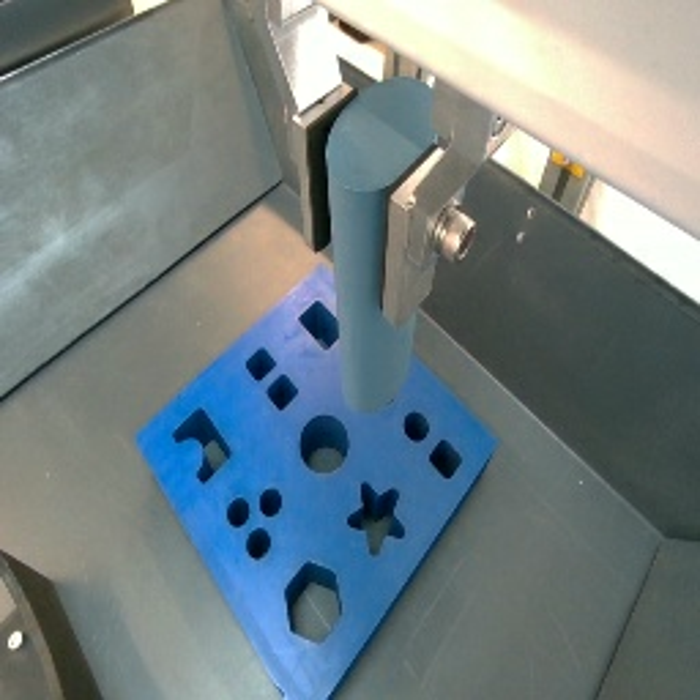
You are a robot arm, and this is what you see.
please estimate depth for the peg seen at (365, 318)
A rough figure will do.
0.15 m
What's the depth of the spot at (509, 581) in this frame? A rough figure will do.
0.37 m
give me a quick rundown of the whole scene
A metal gripper is holding a blue-grey peg upright over a blue board with cutouts of various shapes, including a star, a hexagon and circles. The board lies on a grey surface with angled panels rising around it. A bright area shows past the panels at the upper right.
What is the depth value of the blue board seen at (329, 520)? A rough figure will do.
0.34 m
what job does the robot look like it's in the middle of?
Inserting a peg into a matching hole
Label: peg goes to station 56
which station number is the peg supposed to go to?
Station 56
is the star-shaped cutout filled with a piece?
No, it's empty
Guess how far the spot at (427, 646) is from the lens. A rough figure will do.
0.35 m
